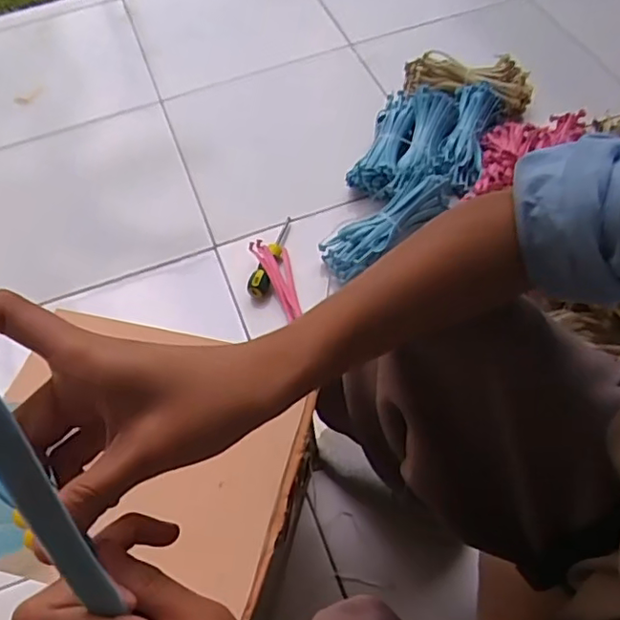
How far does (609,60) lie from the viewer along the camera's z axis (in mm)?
1435

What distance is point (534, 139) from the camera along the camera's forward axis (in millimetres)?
903

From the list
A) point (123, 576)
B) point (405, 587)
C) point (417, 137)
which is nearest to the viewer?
point (123, 576)

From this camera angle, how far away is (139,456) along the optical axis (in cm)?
21.3

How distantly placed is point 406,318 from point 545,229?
0.305ft

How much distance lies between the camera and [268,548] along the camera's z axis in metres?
0.44

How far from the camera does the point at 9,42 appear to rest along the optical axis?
128.8 centimetres

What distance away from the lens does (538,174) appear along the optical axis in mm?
323

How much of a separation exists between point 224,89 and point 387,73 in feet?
1.07

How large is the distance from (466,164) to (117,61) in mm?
849

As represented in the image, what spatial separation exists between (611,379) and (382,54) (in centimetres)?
94.0

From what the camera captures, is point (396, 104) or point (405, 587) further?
point (396, 104)

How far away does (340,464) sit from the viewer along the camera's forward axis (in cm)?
70.4

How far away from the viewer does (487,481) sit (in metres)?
0.42

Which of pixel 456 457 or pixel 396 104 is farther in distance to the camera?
pixel 396 104

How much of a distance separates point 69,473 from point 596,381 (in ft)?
1.09

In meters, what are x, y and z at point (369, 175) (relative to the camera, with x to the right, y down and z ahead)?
(0.089, -0.202, 0.901)

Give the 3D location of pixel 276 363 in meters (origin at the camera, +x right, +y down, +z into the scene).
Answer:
(-0.014, 0.022, 0.242)

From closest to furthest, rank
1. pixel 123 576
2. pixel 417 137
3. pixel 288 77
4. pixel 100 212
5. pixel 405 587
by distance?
pixel 123 576 → pixel 405 587 → pixel 417 137 → pixel 288 77 → pixel 100 212

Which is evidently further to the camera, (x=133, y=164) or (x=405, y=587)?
(x=133, y=164)

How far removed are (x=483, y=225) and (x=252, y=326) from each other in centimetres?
58.3

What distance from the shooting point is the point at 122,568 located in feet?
0.71

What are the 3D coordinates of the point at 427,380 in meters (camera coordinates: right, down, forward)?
(0.078, 0.048, 0.392)
